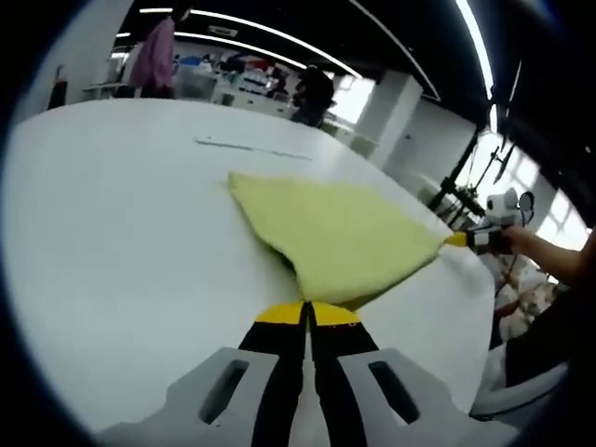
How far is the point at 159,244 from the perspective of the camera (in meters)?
0.13

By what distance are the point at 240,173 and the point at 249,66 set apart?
626.1 cm

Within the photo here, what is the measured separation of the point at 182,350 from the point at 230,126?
21.67 inches

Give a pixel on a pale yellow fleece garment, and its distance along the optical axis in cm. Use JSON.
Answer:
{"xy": [335, 237], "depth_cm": 23.1}

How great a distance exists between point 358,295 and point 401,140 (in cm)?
544.5

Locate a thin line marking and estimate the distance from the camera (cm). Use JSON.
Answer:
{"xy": [251, 149], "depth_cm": 38.8}

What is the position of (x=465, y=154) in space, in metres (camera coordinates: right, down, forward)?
(0.716, -0.293, 0.645)

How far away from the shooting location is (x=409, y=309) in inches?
7.10

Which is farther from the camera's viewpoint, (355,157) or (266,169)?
(355,157)

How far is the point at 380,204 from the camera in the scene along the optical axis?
40.4 cm

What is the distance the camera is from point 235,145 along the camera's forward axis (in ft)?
1.21

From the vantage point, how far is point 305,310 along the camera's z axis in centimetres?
10.7

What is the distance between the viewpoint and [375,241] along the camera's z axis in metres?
0.26

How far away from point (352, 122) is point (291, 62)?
9.708ft

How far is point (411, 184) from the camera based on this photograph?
4.46 m

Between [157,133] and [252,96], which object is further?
[252,96]

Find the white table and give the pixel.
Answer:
(121, 233)

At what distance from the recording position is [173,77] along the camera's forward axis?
129.2cm

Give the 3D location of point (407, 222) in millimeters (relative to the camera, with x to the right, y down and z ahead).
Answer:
(216, 7, 386)

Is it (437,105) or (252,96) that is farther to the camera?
(437,105)
